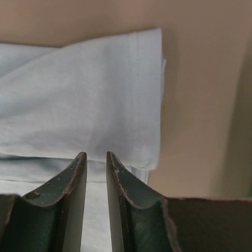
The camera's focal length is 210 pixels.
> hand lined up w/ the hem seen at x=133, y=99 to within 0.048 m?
Yes
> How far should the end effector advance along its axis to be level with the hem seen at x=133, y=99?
~4.9 cm
